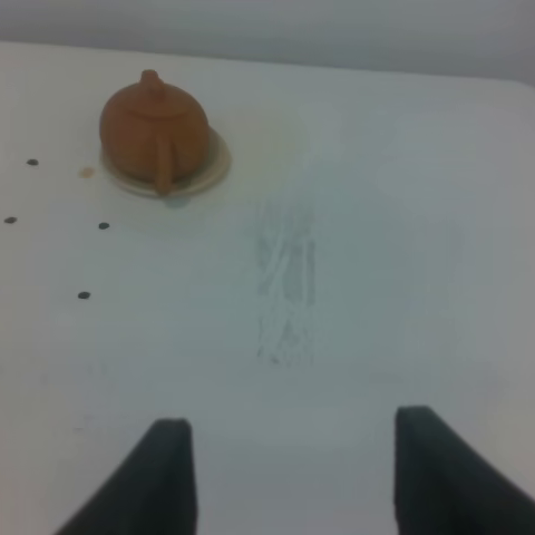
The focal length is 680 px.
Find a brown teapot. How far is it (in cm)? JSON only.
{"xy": [154, 128], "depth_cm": 52.8}
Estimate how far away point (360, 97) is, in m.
0.690
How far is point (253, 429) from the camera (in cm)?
39.9
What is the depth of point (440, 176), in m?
0.593
